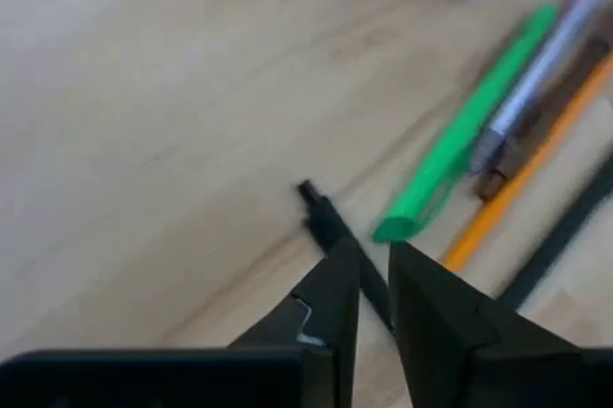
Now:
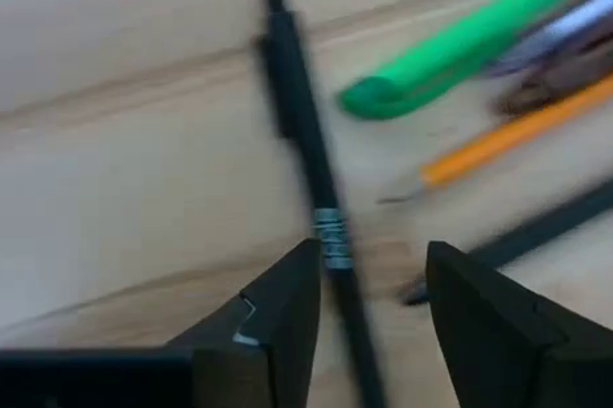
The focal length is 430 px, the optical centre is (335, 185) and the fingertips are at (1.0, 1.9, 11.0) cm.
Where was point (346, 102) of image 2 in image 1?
[378, 235]
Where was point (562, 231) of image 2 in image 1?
[546, 268]
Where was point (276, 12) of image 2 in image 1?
[310, 204]
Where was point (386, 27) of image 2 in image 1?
[384, 173]
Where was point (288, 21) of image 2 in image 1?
[325, 203]
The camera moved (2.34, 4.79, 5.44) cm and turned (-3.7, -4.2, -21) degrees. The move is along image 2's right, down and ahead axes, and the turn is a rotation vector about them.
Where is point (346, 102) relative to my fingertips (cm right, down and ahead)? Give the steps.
In image 1: (378, 235)
Lens distortion: small
Without the rotation = (378, 235) rotated by (3.7, 4.2, 21) degrees = (393, 226)
Parallax in y = 226 - 102 = 124 px
Pixels from centre = 226 - 185 = 41 px
Depth = (focal length × move down - pixels from centre × move ahead) / parallax = (430 × 4.79 - 41 × 5.44) / 124 = (2059.7 - 223.04) / 124 = 1836.66 / 124 = 14.8 cm
Right of the camera = (x - centre x) × depth / focal length = (346 - 335) × 14.8 / 430 = 0.4 cm
Down from the camera = (y - centre y) × depth / focal length = (102 - 185) × 14.8 / 430 = -2.9 cm
Offset = (right, down, depth) - fingertips = (0.4, -2.9, 14.8) - (1.0, 1.9, 11.0) = (-0.6, -4.8, 3.8) cm
Would the fingertips close on that exact spot? no
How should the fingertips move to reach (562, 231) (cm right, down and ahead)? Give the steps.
In image 1: (546, 268)
Lens distortion: small
Without the rotation = (546, 268) rotated by (3.7, 4.2, 21) degrees = (542, 320)
Parallax in y = 320 - 231 = 89 px
Pixels from centre = 320 - 185 = 135 px
Depth = (focal length × move down - pixels from centre × move ahead) / parallax = (430 × 4.79 - 135 × 5.44) / 89 = (2059.7 - 734.4) / 89 = 1325.3 / 89 = 14.9 cm
Right of the camera = (x - centre x) × depth / focal length = (562 - 335) × 14.9 / 430 = 7.9 cm
Down from the camera = (y - centre y) × depth / focal length = (231 - 185) × 14.9 / 430 = 1.6 cm
Offset = (right, down, depth) - fingertips = (7.9, 1.6, 14.9) - (1.0, 1.9, 11.0) = (6.9, -0.3, 3.9) cm
Would the fingertips close on that exact spot? no
